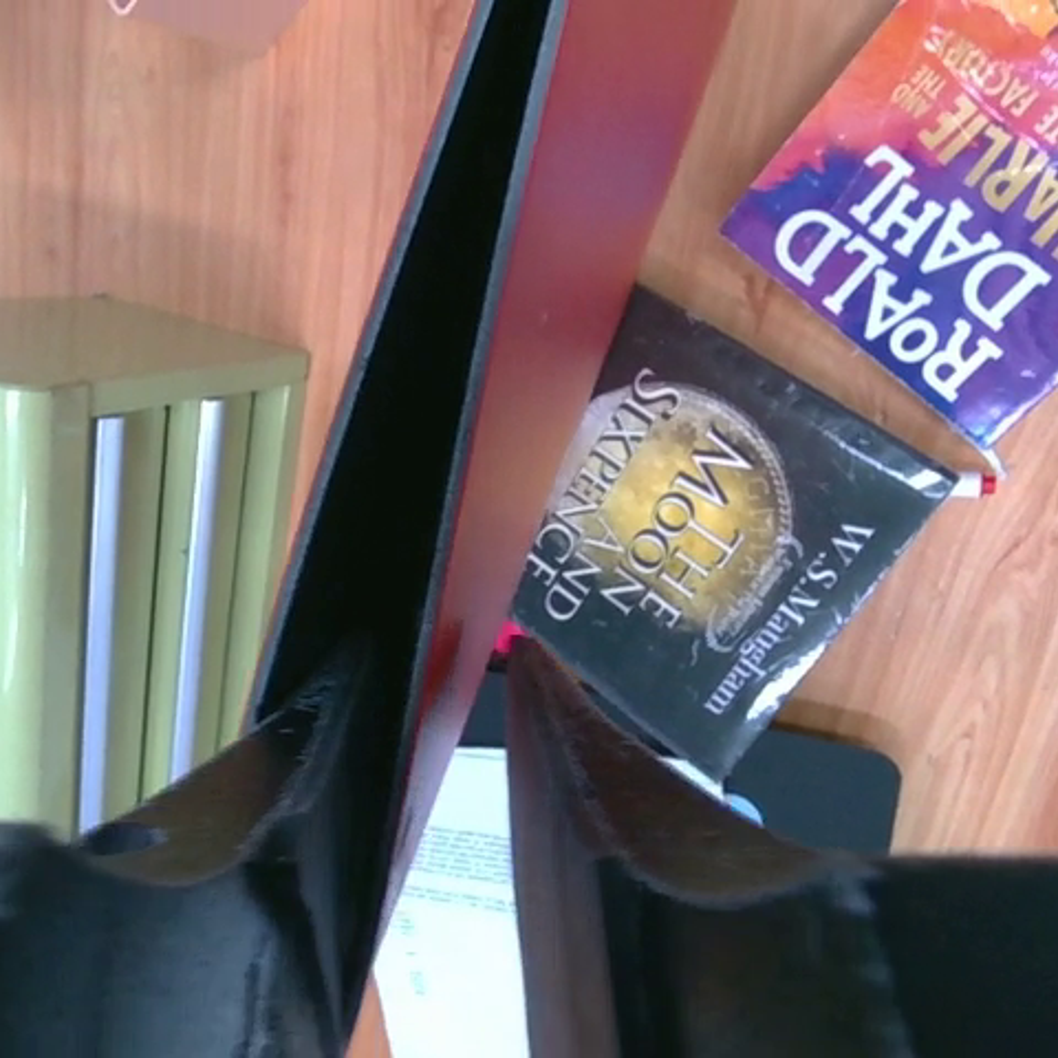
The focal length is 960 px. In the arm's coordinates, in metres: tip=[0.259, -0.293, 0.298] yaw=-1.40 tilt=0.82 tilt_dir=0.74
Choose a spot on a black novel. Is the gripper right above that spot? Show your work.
Black novel: at (739, 501)
Where the gripper would land: (768, 457)
Offset right in the picture ≈ -0.009 m
Offset up in the picture ≈ -0.018 m
Picture right, in the arm's axes = (cos(yaw), sin(yaw)) = (cos(-1.40), sin(-1.40)) = (0.170, -0.985)
Picture up, in the arm's axes = (-sin(yaw), cos(yaw)) = (0.985, 0.170)
Move = offset right * picture right + offset up * picture up = -0.009 * (0.170, -0.985) + (-0.018) * (0.985, 0.170) = (-0.019, 0.006) m
Goal = tip + move = (0.259, -0.293) + (-0.019, 0.006) = (0.240, -0.287) m
Distance to move = sqrt((-0.019)^2 + 0.006^2) = 0.01992 m
Lined up (within 0.02 m)? 0.01992 < 0.02, so yes
